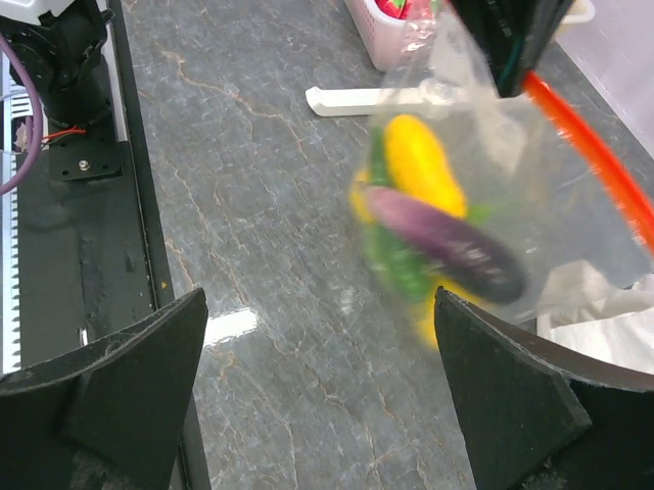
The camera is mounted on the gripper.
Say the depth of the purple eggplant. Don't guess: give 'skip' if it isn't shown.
11.8 in
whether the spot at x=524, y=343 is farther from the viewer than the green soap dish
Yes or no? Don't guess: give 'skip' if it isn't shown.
skip
